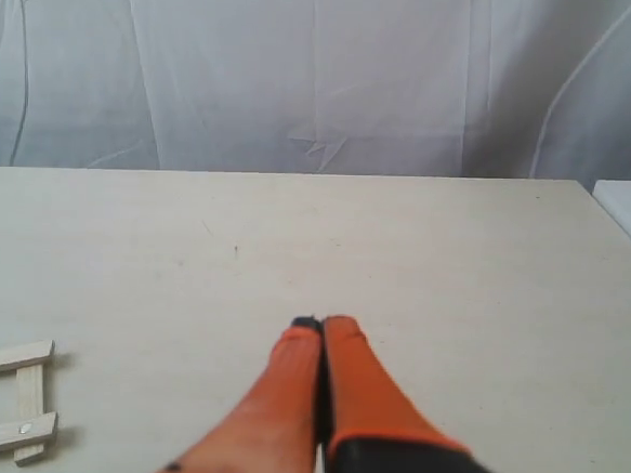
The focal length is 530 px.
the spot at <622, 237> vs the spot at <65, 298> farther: The spot at <622, 237>
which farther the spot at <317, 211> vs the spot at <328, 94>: The spot at <328, 94>
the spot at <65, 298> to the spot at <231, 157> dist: 382 millimeters
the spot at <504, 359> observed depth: 437 millimeters
